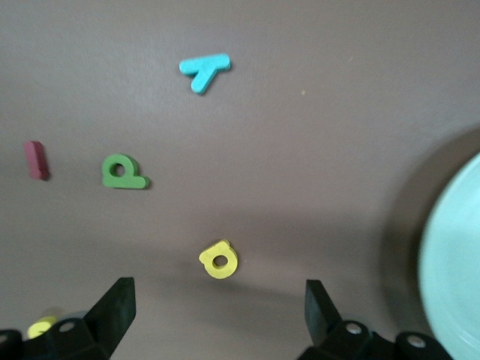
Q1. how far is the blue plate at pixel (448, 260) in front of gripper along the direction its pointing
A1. Approx. 3.7 centimeters.

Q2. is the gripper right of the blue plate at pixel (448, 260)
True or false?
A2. false

